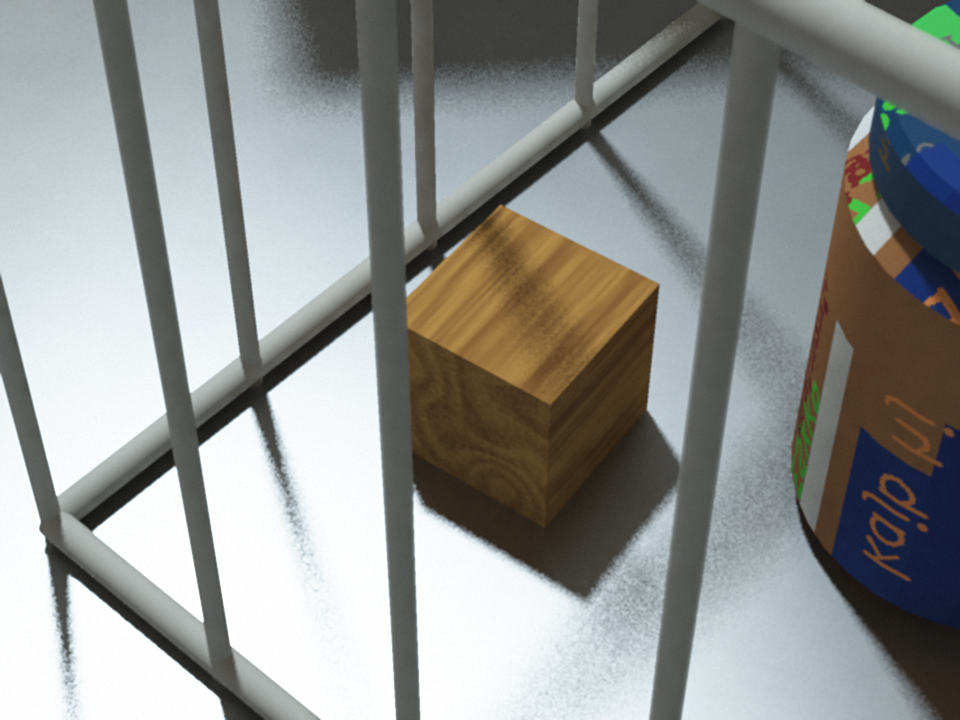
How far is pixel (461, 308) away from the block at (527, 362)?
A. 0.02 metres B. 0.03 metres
A
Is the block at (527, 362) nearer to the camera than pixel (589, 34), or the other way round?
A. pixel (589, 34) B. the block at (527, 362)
B
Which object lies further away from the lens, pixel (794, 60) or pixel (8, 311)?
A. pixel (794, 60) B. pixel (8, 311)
A
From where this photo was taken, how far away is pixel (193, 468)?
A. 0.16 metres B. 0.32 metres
B
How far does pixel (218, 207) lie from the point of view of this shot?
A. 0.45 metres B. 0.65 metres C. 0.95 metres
A
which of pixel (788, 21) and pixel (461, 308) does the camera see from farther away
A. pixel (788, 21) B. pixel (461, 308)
B
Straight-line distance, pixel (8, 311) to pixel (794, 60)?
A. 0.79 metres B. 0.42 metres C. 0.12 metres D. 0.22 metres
D
